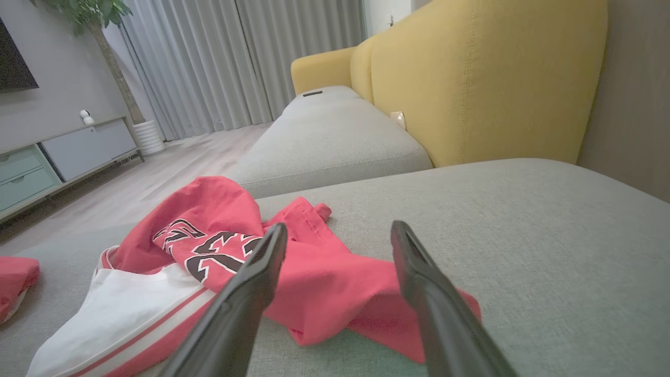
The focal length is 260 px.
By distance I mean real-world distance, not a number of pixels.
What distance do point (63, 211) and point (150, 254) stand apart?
234.3cm

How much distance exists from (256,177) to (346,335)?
53.9 cm

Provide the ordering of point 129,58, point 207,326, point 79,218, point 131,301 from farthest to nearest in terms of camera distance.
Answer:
point 129,58
point 79,218
point 131,301
point 207,326

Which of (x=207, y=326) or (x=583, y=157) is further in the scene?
(x=583, y=157)

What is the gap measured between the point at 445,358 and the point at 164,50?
430.6 cm

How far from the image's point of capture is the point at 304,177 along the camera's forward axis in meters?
0.639

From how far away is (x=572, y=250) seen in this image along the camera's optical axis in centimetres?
22.2

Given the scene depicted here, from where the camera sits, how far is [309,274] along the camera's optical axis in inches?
6.40

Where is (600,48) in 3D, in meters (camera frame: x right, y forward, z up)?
(0.508, 0.462, 0.308)

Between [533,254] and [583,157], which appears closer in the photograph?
[533,254]

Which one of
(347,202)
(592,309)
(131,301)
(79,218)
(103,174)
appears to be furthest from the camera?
(103,174)

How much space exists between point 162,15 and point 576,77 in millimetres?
4139

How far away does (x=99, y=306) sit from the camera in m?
0.202

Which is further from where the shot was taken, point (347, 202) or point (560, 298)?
point (347, 202)

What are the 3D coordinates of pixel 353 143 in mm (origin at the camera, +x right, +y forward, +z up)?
(49, 694, 178)

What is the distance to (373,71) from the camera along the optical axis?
1.389 m

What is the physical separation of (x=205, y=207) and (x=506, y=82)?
575mm

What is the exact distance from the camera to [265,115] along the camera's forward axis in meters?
3.590

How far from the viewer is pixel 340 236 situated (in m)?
0.286

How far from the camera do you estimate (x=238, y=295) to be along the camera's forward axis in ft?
0.235

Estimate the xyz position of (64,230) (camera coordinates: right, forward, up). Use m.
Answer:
(-1.625, 1.481, -0.125)

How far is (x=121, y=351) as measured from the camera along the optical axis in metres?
0.180

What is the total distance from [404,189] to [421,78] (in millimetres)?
469
